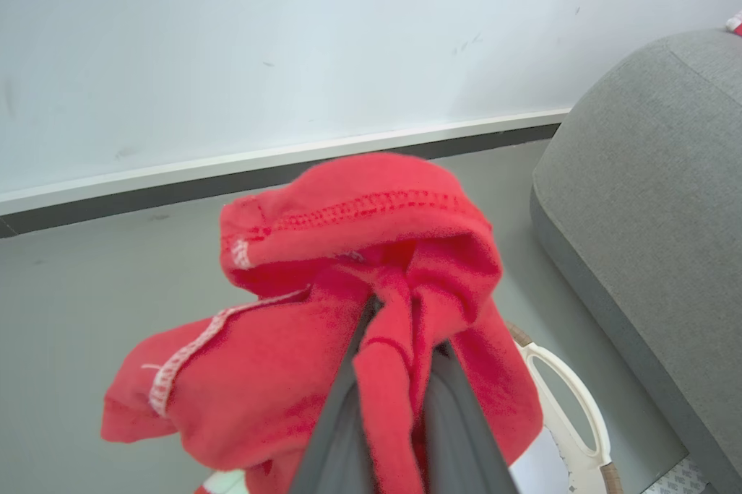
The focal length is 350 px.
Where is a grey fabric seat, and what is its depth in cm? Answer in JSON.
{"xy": [693, 199], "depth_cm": 32.8}
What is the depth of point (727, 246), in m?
0.311
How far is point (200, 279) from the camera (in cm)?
48.8
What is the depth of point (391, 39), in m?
0.472
